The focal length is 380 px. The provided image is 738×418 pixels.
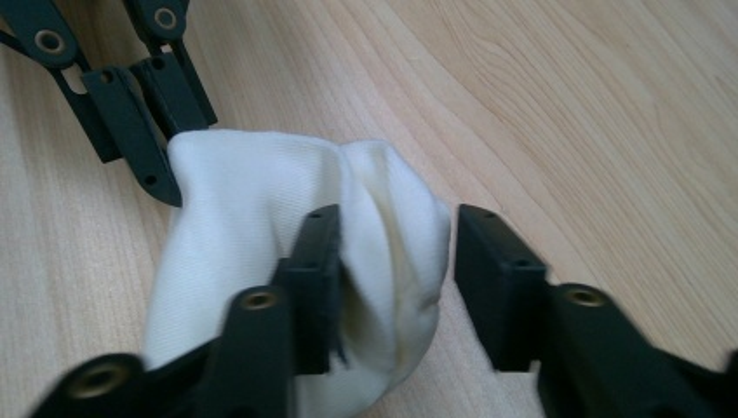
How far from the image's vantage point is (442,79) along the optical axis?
0.174m

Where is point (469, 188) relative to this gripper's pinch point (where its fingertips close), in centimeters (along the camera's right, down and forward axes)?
(3.2, -1.4, 4.0)

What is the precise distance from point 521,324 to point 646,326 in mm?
112

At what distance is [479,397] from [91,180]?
0.471ft

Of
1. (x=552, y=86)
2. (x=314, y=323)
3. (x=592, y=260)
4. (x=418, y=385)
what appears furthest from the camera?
(x=552, y=86)

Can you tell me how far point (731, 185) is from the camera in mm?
187

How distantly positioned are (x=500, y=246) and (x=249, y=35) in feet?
0.461

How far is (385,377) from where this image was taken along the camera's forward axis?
0.086m

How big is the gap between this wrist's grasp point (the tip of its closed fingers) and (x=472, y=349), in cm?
5.0

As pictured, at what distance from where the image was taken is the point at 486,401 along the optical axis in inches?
4.75

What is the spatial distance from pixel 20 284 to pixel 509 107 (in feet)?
0.626

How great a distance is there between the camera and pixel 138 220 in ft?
0.393

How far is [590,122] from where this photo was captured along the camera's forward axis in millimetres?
184

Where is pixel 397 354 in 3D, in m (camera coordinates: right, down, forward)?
(0.007, 0.033, 0.086)

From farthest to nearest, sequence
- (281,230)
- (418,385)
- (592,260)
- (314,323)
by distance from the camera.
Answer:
(592,260) → (418,385) → (281,230) → (314,323)

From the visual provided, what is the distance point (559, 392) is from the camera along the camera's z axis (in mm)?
61

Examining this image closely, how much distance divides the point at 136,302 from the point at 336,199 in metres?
0.070

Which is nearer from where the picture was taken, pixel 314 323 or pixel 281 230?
pixel 314 323

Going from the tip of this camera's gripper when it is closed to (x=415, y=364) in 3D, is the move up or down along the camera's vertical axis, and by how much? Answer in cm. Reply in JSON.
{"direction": "down", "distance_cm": 3.1}

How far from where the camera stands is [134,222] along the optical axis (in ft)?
0.391

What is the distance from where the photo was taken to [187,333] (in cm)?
7.6

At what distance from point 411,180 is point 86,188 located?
0.105 metres

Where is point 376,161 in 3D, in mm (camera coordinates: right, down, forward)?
(2, -12, 94)

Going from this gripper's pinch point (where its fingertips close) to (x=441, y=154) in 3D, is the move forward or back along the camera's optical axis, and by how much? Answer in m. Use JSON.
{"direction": "forward", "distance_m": 0.044}

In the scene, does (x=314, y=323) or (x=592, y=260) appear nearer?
(x=314, y=323)

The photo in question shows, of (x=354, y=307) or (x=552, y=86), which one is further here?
(x=552, y=86)

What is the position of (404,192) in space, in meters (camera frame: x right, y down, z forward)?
(0.009, -0.004, 0.091)
